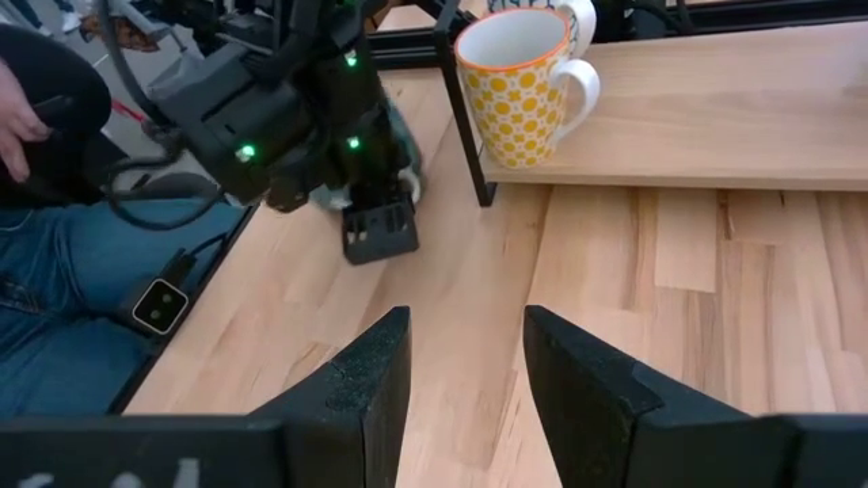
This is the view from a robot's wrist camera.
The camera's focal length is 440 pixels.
Looking down the gripper's axis, how far ahead of the tips is the white handle seen at (577, 68)?
Answer:
~0.232m
What distance is the yellow-patterned mug seen at (517, 67) from the robot's fingertips?
Answer:
~0.242m
Tool frame: the white handle seen at (577, 68)'s up/down offset from the tool axis?
Answer:
up by 0.064m
Work out how far left or right the white handle seen at (577, 68) is from the claw.
Answer:
right by 0.090m
